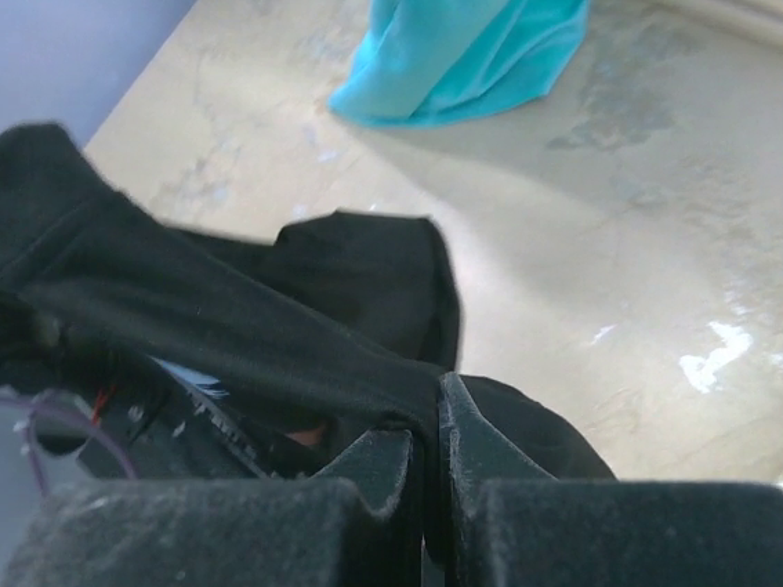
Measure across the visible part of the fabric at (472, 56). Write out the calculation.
Actual span ≈ 21.1 cm
Edges: (355, 56), (571, 56)
Span in the image = 571 − 355 = 216 px
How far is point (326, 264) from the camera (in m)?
0.51
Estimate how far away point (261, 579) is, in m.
0.03
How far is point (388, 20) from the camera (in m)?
0.39
